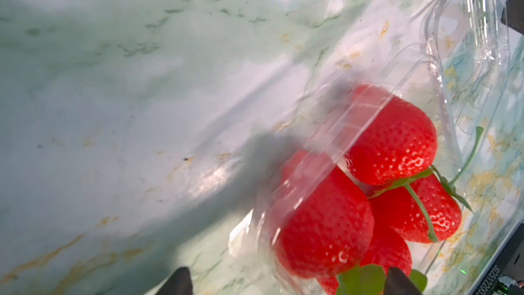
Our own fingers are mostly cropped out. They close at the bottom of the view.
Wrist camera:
The displacement from the fingertips to the strawberry at column 393, row 150 in the end-effector frame is 47 millimetres right, 19 millimetres up and 44 millimetres forward.
